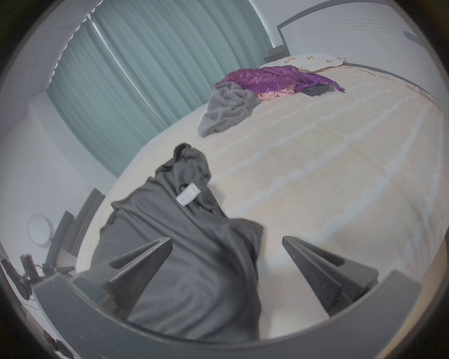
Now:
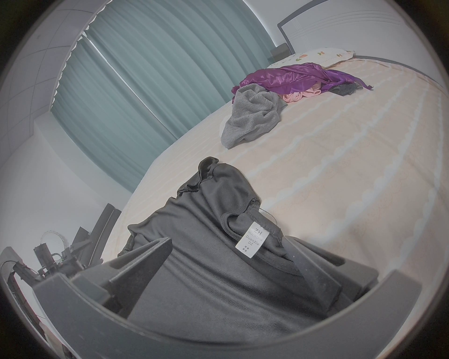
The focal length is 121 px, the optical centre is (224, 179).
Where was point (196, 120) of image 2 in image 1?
[187, 110]
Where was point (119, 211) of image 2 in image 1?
[104, 195]
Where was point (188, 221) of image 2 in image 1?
[158, 193]
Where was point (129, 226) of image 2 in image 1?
[112, 203]
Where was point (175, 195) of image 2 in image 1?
[153, 175]
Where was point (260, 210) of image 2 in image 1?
[208, 184]
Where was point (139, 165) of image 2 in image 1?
[127, 151]
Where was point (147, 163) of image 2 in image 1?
[136, 149]
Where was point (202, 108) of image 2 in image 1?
[194, 99]
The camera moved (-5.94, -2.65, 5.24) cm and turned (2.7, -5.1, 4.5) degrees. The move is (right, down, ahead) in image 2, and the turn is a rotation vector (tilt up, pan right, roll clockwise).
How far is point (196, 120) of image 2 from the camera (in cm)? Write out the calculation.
In image 1: (187, 110)
Lens distortion: too large to triangulate
Depth by eye ≈ 139.9 cm
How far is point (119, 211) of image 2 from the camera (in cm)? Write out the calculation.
In image 1: (104, 195)
Lens distortion: too large to triangulate
Depth by eye ≈ 177.7 cm
